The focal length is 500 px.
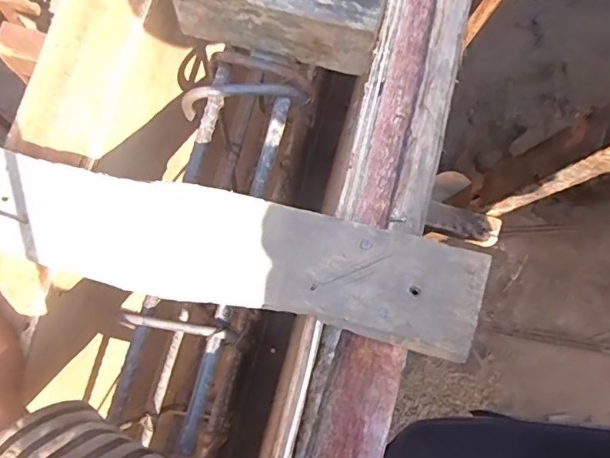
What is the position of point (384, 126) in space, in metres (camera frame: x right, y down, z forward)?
(0.053, -0.069, 0.355)

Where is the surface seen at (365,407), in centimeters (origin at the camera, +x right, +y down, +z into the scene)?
(3.7, 11.2, 31.6)

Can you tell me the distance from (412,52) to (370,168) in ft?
0.293

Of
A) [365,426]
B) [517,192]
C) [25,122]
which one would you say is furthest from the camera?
[517,192]

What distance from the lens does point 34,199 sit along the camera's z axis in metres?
0.317

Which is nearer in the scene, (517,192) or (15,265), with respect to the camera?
(15,265)

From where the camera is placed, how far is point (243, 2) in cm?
35.6

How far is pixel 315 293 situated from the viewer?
31.5cm

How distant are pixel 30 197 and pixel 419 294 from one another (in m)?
0.258

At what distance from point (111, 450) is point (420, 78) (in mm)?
310

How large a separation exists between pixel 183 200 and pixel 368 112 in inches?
5.51

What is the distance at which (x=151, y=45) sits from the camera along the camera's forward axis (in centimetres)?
38.5

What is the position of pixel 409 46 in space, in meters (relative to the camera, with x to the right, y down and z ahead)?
(0.072, -0.126, 0.368)

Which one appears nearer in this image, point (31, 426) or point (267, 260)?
point (31, 426)

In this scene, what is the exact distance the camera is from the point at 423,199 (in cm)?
36.6

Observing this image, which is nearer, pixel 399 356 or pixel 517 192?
pixel 399 356

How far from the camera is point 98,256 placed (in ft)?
1.027

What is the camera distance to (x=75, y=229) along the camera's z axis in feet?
1.038

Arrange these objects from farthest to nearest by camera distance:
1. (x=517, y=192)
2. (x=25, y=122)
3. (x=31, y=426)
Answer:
(x=517, y=192) > (x=25, y=122) > (x=31, y=426)

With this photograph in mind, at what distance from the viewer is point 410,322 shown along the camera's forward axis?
12.43 inches

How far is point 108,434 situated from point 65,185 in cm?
16.1

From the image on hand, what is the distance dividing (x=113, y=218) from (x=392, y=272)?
18.2 cm

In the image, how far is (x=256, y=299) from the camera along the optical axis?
31.4cm
